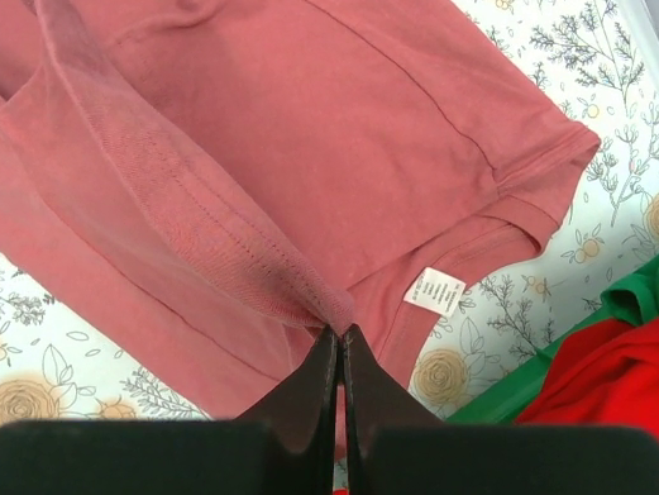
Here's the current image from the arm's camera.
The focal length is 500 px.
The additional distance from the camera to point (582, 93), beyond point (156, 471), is 304 millimeters.
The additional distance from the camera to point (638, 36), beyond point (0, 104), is 74 millimeters.
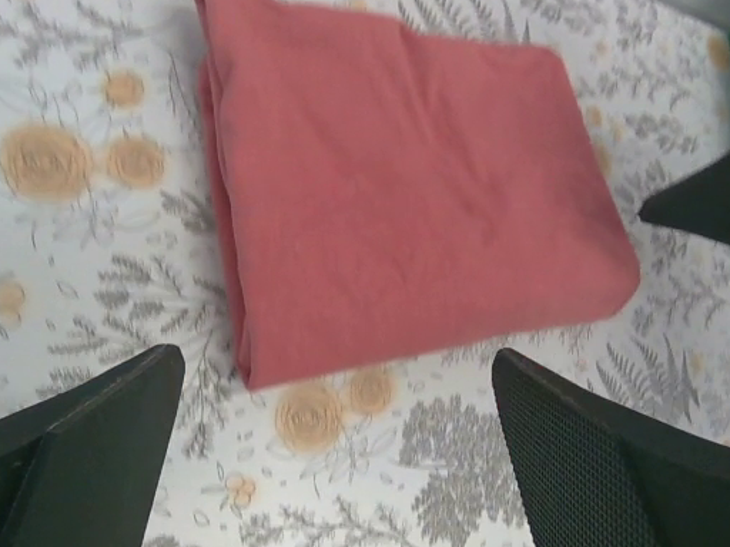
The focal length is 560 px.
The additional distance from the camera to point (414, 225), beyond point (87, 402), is 210 millimeters.
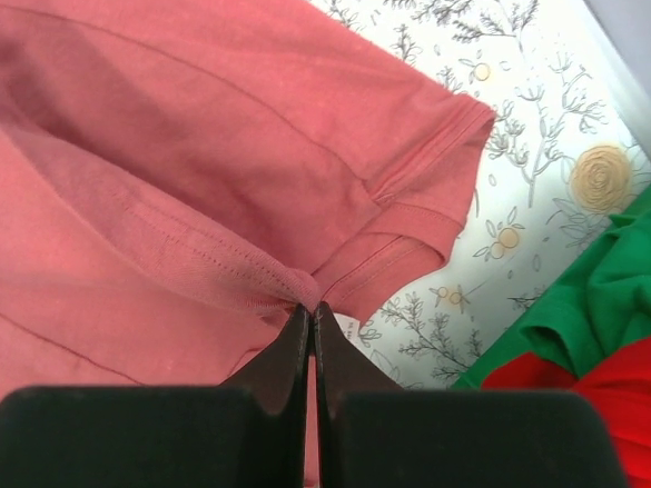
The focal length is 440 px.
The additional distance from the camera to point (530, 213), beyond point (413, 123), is 36 millimeters.
